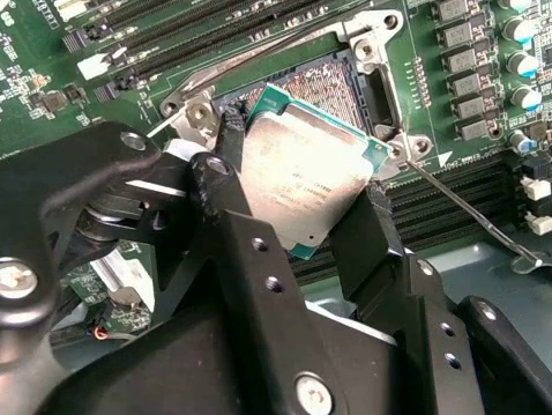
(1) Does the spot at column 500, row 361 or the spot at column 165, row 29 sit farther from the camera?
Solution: The spot at column 165, row 29
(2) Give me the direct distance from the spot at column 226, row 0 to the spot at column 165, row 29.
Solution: 26 mm
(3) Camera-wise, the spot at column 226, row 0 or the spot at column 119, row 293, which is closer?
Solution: The spot at column 226, row 0
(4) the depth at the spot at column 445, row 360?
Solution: 86 mm
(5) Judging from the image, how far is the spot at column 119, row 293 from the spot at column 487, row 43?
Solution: 206 mm
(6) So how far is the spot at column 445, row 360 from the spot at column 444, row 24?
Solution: 134 mm
